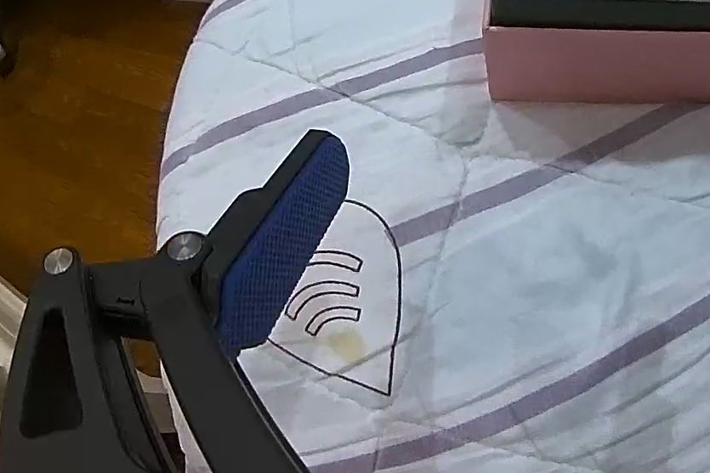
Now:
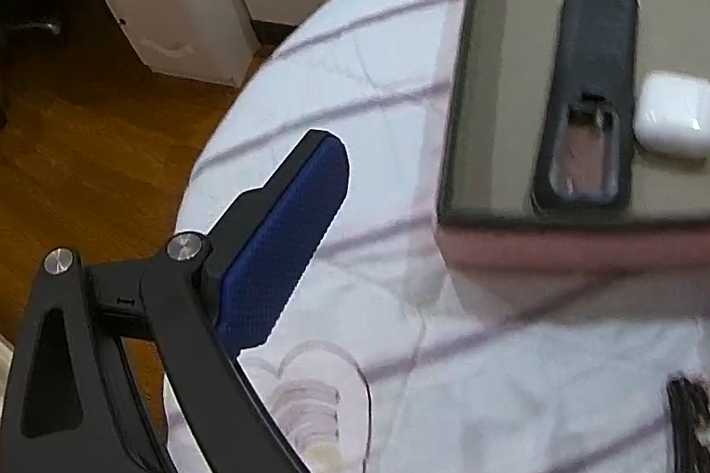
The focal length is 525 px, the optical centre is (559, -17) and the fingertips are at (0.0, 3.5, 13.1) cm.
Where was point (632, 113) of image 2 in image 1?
out of view
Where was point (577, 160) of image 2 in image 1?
out of view
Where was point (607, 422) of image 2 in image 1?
[688, 279]
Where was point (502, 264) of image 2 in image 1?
[556, 90]
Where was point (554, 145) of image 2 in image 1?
out of view
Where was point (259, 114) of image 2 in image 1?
out of view
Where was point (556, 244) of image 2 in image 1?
[620, 49]
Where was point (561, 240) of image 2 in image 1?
[626, 41]
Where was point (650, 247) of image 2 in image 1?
out of view
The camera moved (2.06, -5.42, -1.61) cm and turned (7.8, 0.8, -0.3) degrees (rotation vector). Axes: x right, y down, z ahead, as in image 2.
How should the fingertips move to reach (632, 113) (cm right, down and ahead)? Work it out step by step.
In image 1: out of view, so can't triangulate
Estimated depth ≈ 25.2 cm
Right of the camera ≈ 3.6 cm
Down from the camera ≈ 6.4 cm
From the fingertips = (right, down, depth) − fingertips = (3.6, 6.4, 25.2) − (0.0, 3.5, 13.1) = (3.6, 2.9, 12.1) cm
If I closed now, would that point be between the fingertips? no
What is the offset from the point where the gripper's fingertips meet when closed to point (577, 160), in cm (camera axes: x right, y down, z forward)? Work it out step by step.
In image 1: out of view, so can't triangulate
Estimated depth ≈ 22.7 cm
Right of the camera ≈ 0.8 cm
Down from the camera ≈ 8.0 cm
From the fingertips = (right, down, depth) − fingertips = (0.8, 8.0, 22.7) − (0.0, 3.5, 13.1) = (0.8, 4.5, 9.6) cm
If I closed now, would that point be between the fingertips? no
